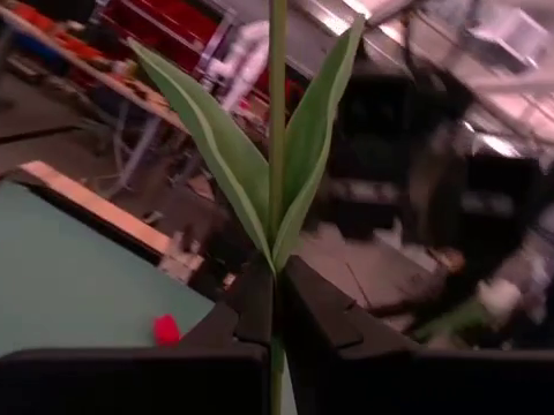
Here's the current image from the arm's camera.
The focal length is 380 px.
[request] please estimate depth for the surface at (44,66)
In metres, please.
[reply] About 3.9 m.
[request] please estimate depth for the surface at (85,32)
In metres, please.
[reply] About 2.8 m.
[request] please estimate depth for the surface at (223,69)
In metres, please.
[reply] About 2.5 m.
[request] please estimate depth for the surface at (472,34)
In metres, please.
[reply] About 3.5 m.
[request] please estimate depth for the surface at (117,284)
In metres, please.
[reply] About 0.5 m.
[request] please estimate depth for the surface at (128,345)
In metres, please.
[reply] About 0.5 m.
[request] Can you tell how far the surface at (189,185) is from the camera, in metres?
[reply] About 3.6 m.
